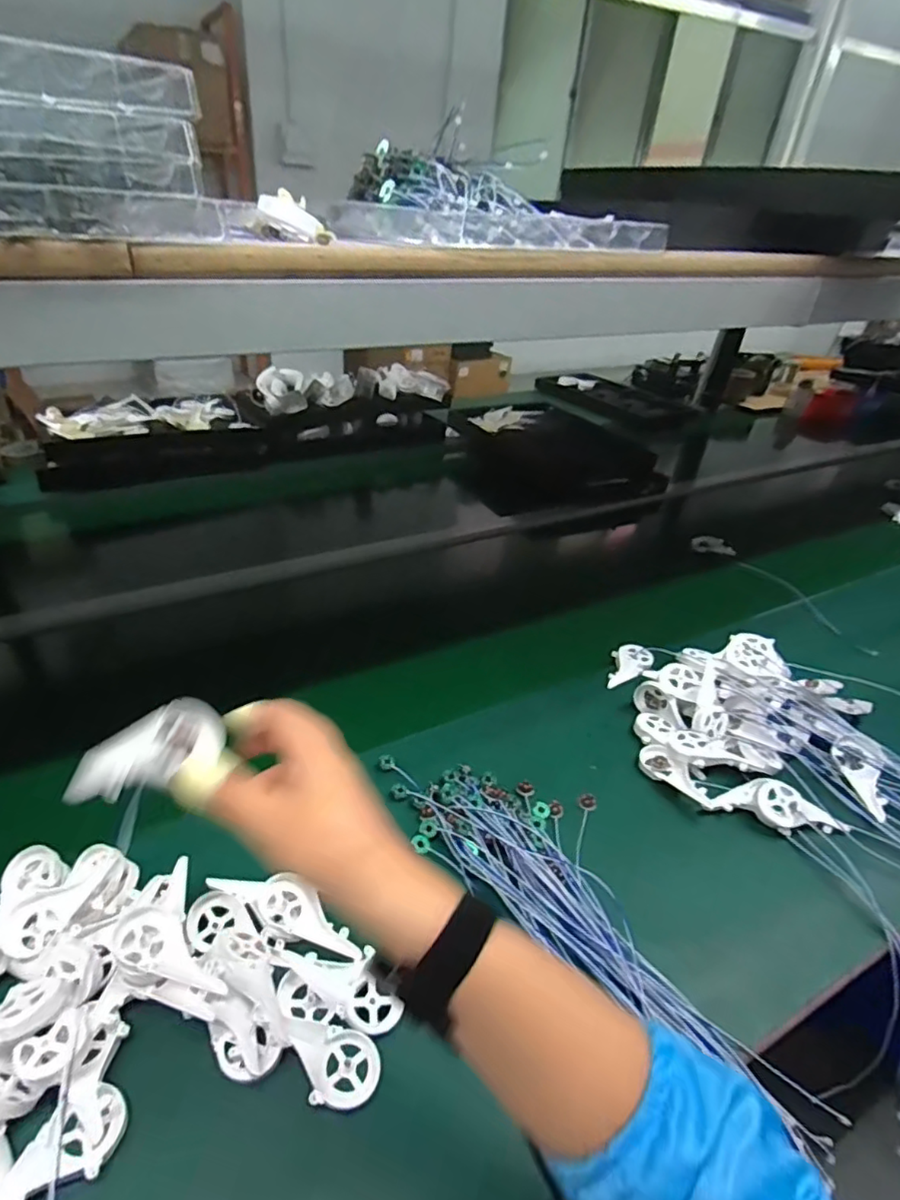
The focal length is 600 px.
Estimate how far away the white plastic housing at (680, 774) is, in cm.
63.0
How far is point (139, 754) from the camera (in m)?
0.342
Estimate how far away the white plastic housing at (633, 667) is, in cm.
77.9
